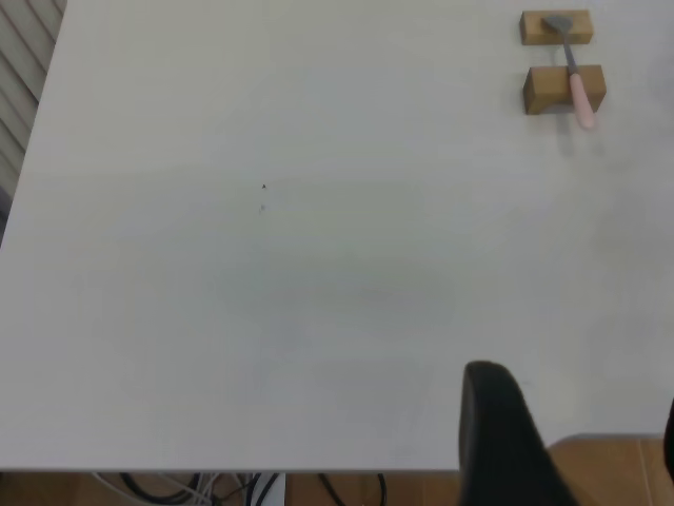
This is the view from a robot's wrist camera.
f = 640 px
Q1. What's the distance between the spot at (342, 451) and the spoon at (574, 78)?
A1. I get 35.9 cm.

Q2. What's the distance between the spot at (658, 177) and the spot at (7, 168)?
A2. I get 62.2 cm.

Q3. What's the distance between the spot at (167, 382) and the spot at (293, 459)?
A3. I get 11.2 cm.

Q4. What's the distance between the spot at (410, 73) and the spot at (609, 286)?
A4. I get 26.2 cm.

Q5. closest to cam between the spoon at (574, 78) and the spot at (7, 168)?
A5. The spoon at (574, 78) is closest.

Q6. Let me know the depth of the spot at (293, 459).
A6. About 46.3 cm.

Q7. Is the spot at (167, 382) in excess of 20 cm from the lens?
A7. yep

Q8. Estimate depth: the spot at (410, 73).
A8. It's 60.5 cm away.

